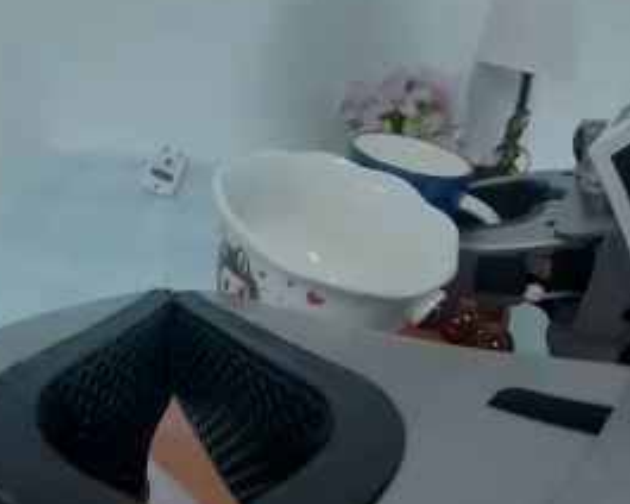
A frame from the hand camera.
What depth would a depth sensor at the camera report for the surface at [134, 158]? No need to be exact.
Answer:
Depth: 50 centimeters.
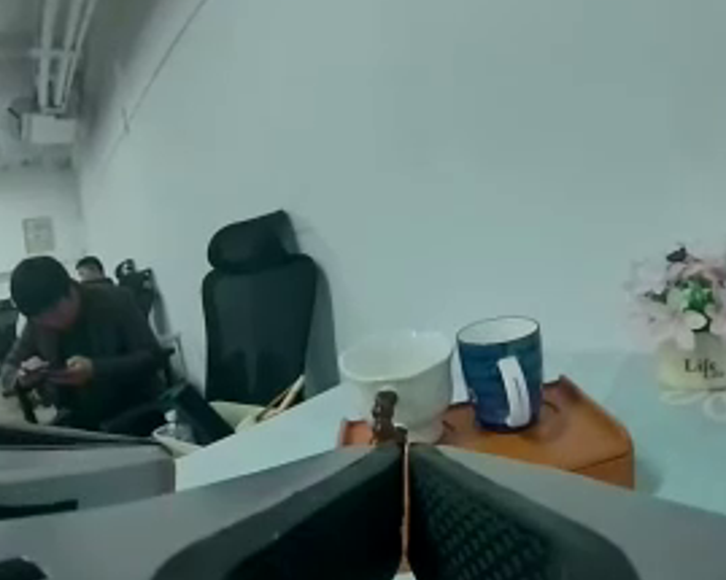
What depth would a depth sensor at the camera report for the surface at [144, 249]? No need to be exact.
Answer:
Depth: 259 centimeters.
